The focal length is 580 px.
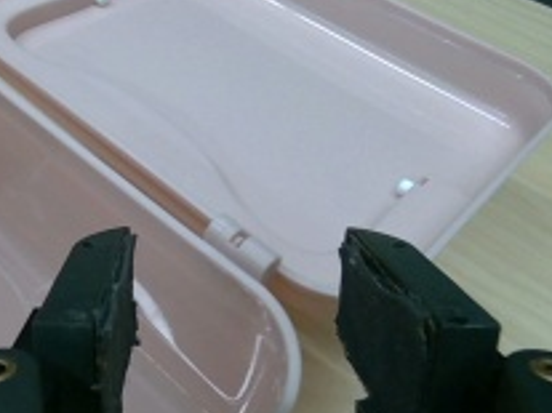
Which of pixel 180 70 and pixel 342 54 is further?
pixel 342 54

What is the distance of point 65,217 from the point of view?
0.207 m

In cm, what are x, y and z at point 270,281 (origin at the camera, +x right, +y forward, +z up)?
(-0.2, 15.3, -2.0)

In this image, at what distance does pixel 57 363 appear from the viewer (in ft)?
0.223

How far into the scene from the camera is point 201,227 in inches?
6.67

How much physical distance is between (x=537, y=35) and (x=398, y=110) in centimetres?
23.4

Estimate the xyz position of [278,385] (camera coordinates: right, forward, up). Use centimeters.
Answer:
(0.0, 13.1, -4.1)

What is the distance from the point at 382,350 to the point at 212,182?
0.385 ft

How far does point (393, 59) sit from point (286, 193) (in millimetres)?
100

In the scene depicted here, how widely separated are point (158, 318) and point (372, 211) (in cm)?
8.3

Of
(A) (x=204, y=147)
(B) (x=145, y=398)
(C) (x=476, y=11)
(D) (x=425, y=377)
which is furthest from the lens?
(C) (x=476, y=11)

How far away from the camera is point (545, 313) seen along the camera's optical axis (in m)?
0.298

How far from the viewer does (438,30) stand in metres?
0.265

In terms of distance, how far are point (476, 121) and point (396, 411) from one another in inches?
7.73

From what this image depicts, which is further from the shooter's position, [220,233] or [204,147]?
[204,147]

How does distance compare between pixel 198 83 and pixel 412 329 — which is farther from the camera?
pixel 198 83

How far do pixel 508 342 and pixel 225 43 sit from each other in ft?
0.626

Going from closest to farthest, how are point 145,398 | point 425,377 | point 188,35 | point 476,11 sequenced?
point 425,377 → point 145,398 → point 188,35 → point 476,11

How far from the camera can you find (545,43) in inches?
16.96

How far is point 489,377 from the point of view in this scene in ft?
0.246

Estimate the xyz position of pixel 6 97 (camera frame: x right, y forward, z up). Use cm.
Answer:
(-8.7, 17.7, 3.6)

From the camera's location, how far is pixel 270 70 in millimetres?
261

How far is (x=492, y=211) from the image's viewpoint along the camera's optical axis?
33.4cm
